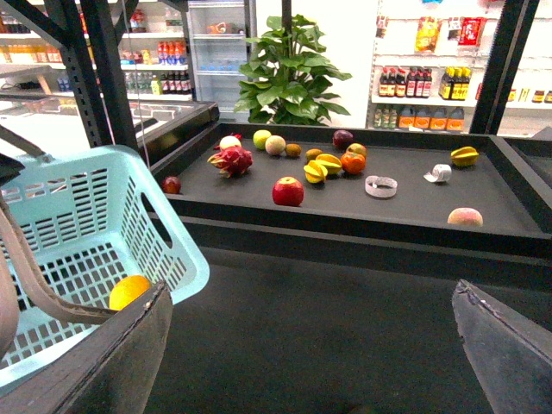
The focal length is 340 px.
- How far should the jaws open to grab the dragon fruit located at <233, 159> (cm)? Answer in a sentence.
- A gripper closing on the dragon fruit located at <233, 159> needs an opening of about 10.4 centimeters.
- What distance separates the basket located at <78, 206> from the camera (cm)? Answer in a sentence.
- In this image, the depth of the basket located at <78, 206> is roughly 54.9 centimeters.
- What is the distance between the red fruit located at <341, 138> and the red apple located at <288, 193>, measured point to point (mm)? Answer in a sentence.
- distance from the red fruit located at <341, 138> to the red apple located at <288, 193> is roughly 564 millimeters
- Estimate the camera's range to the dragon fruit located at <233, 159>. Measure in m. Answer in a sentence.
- The z-distance from the camera to the dragon fruit located at <233, 159> is 1.218 meters.
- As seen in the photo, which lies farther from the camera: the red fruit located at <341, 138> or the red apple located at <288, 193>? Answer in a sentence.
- Measured from the camera, the farther of the red fruit located at <341, 138> and the red apple located at <288, 193> is the red fruit.
